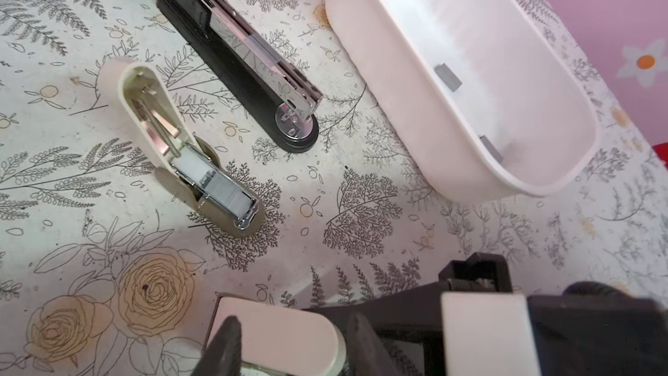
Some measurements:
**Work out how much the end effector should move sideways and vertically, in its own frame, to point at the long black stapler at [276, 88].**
left 1.1 centimeters and up 2.8 centimeters

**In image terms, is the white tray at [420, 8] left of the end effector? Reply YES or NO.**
NO

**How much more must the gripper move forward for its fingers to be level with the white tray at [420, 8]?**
31.5 centimeters

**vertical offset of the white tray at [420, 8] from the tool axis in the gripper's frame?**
up 6.4 centimeters

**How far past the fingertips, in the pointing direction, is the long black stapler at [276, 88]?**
14.6 centimeters

